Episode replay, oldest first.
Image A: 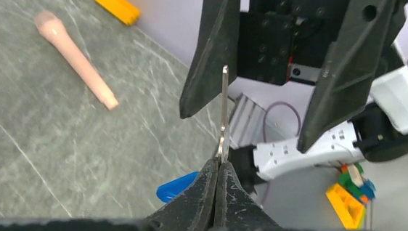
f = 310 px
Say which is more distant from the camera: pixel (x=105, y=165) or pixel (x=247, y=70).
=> pixel (x=105, y=165)
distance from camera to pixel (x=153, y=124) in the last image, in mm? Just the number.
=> 718
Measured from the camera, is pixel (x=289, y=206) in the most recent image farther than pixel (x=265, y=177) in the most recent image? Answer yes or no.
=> yes
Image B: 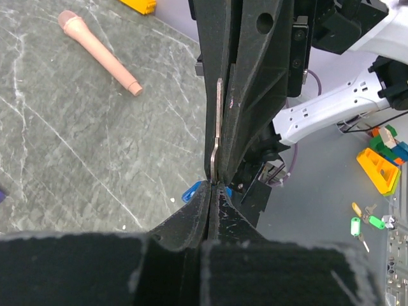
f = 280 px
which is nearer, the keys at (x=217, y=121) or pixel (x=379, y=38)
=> keys at (x=217, y=121)
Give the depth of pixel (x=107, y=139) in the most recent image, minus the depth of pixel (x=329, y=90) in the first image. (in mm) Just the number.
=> 432
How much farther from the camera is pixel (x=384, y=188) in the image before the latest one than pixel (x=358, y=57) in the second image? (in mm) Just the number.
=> 590
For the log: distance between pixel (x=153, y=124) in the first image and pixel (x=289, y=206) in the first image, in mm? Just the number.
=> 411
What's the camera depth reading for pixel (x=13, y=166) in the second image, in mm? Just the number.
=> 512
